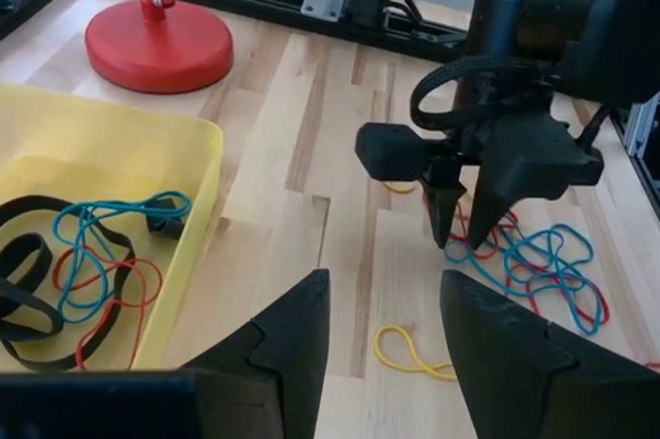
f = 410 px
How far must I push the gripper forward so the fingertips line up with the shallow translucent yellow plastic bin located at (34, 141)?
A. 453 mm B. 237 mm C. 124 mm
B.

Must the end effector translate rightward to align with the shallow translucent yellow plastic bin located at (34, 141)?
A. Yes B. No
B.

